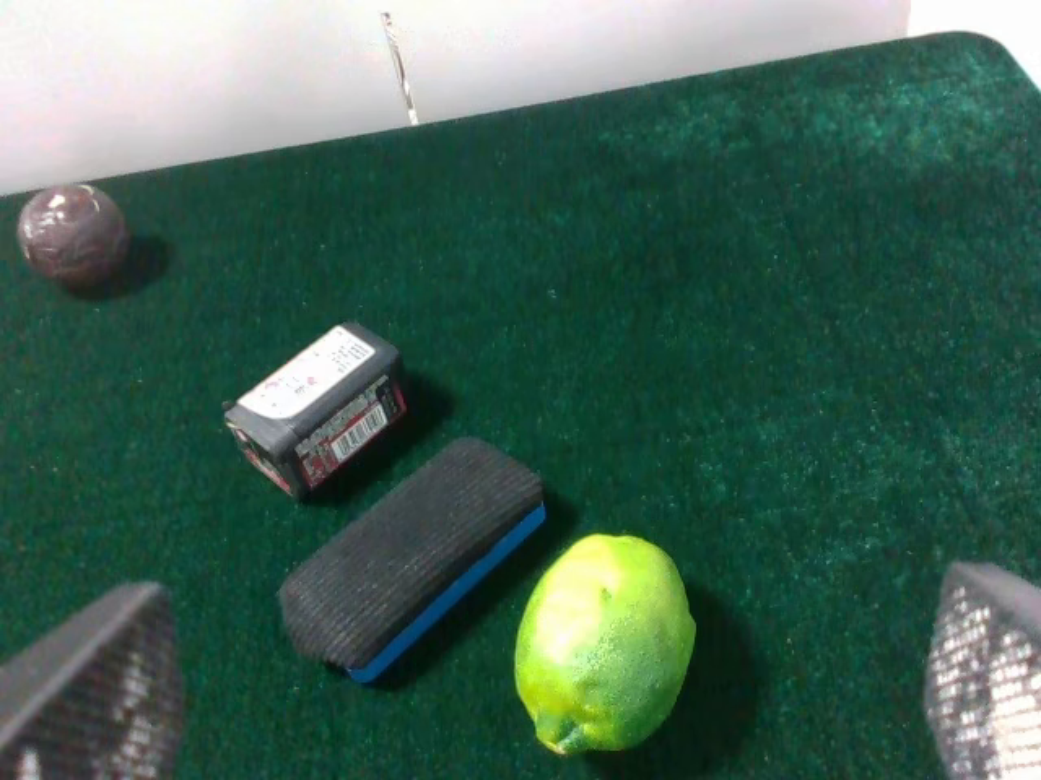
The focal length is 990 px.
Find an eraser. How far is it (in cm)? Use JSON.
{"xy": [360, 602], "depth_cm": 39.9}
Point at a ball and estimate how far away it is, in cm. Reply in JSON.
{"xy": [74, 239], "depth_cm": 55.9}
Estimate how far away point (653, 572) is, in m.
0.36
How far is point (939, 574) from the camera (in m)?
0.41
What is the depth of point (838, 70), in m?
0.64
